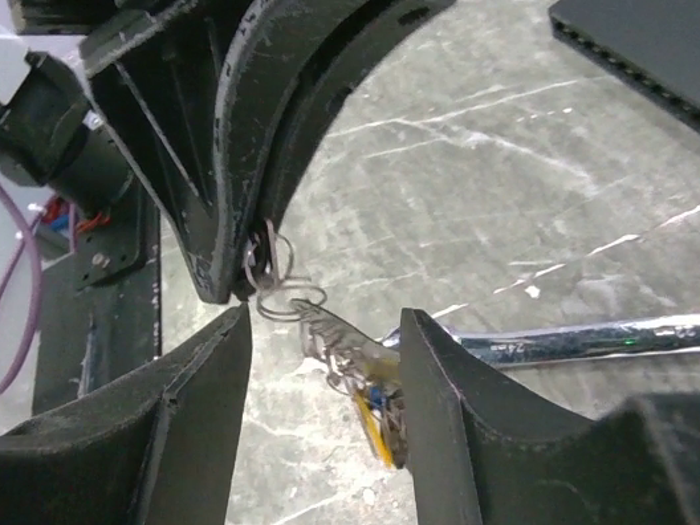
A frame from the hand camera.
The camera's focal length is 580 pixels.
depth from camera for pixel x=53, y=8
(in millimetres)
about 146 mm
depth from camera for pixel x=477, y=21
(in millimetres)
about 438 mm
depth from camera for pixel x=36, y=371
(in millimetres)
about 461 mm
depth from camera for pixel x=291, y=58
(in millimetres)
about 125 mm
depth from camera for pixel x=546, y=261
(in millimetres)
about 325 mm
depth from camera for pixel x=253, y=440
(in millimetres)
about 352 mm
